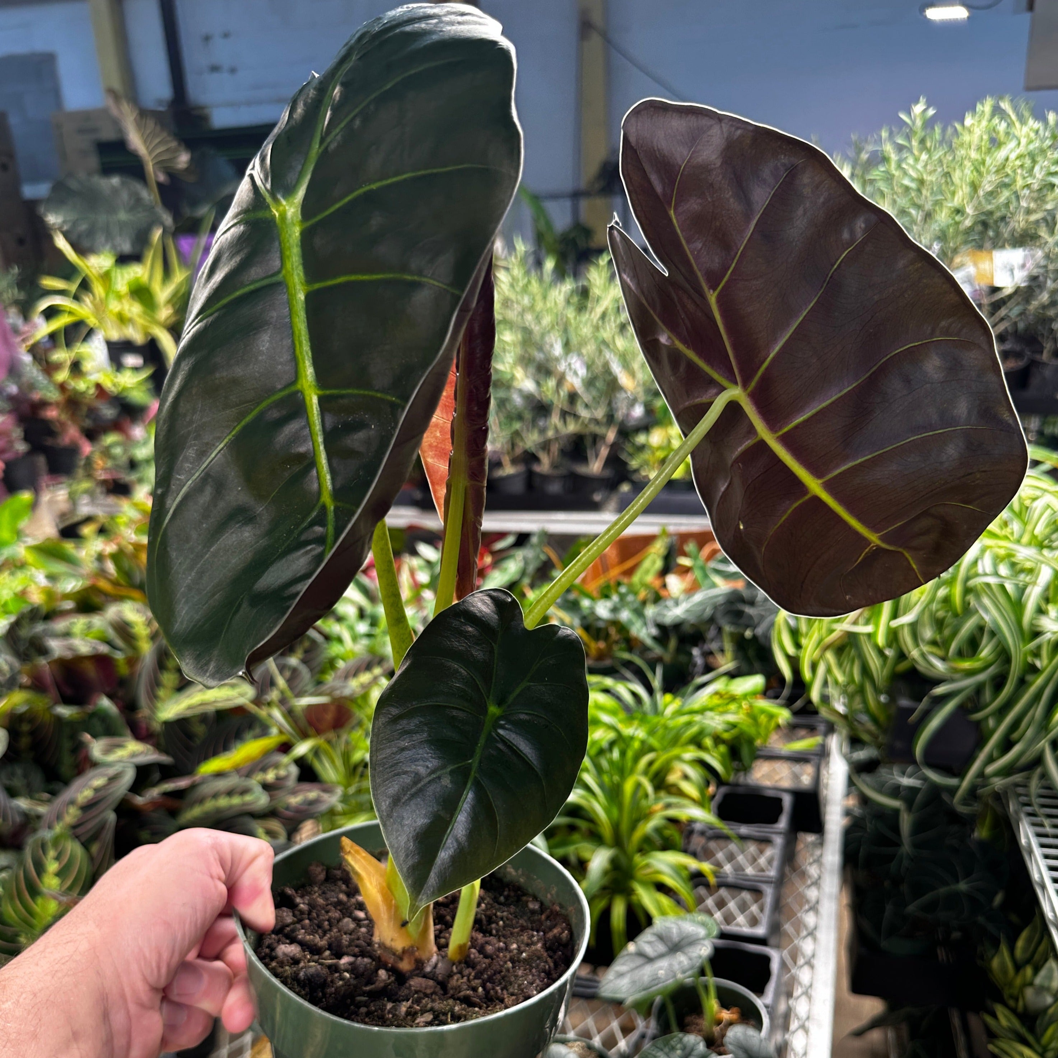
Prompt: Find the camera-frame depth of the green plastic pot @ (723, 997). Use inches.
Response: 38.7 in.

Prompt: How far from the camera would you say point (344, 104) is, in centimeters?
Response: 63.3 cm.

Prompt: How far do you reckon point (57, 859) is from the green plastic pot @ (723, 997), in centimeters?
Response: 51.0 cm.

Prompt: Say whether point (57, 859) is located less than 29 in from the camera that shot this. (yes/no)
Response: No.

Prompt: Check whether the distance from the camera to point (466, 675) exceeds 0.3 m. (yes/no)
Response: Yes.

